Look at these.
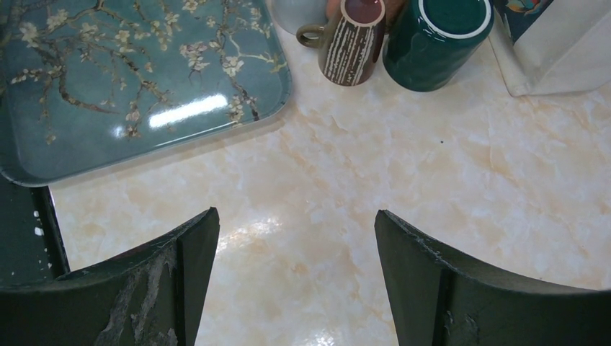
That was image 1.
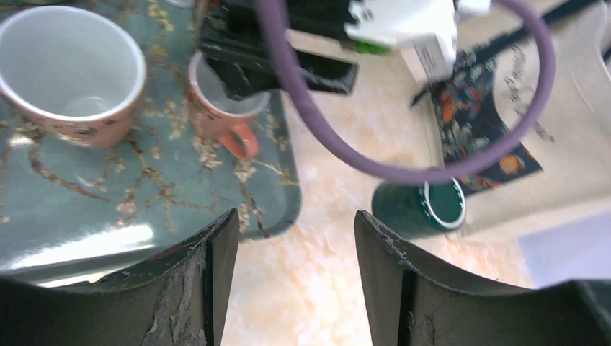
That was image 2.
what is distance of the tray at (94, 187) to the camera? 27.5 centimetres
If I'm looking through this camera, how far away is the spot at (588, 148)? 31.6 centimetres
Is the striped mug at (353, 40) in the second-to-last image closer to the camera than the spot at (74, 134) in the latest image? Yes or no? no
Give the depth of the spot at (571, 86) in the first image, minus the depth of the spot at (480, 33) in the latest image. -10.3 centimetres
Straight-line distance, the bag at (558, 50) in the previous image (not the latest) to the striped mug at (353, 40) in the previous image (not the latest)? 21.0 centimetres
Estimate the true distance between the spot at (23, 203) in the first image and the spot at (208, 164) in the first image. 18.6 centimetres
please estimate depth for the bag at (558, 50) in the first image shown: 31.0 centimetres
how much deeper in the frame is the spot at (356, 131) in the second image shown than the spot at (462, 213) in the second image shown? 7.0 centimetres
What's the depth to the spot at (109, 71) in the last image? 23.9 centimetres
